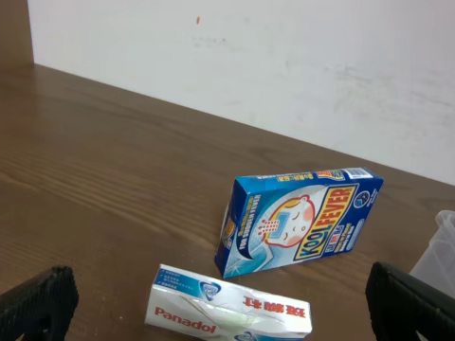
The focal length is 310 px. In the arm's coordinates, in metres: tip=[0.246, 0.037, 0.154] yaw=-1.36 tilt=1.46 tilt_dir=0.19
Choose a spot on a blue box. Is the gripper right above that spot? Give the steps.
Blue box: pixel (298, 213)
Going straight down, the gripper lands: below the image
Offset right in the image ≈ 0.102 m
Offset up in the image ≈ 0.164 m
Image right, in the arm's axes = (cos(yaw), sin(yaw)) = (cos(-1.36), sin(-1.36)) = (0.209, -0.978)
Image up, in the arm's axes = (-sin(yaw), cos(yaw)) = (0.978, 0.209)
Move = offset right × image right + offset up × image up = 0.102 × (0.209, -0.978) + 0.164 × (0.978, 0.209) = (0.182, -0.065) m
Goal = tip + move = (0.246, 0.037) + (0.182, -0.065) = (0.428, -0.028) m
Distance to move = √(0.182² + (-0.065)²) = 0.193 m
Lined up (within 0.02 m)? 0.193 ≥ 0.02, so no
